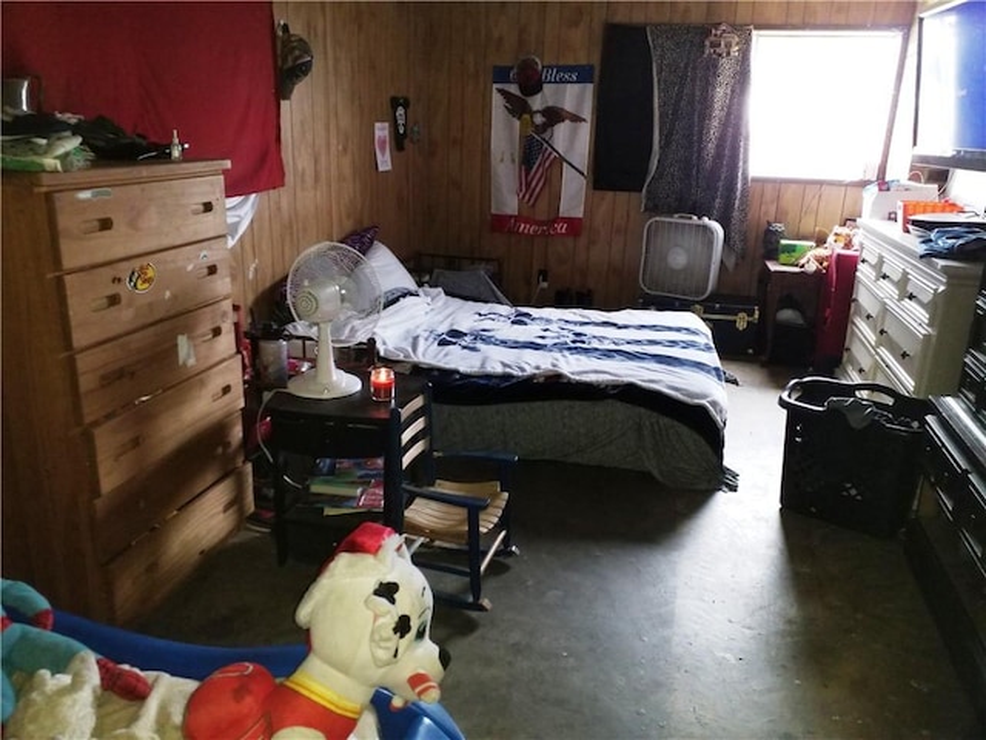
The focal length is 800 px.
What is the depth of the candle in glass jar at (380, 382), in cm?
247.1
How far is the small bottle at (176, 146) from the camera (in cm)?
221.9
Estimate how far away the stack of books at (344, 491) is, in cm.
263.1
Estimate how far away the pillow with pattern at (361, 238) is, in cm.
430.5
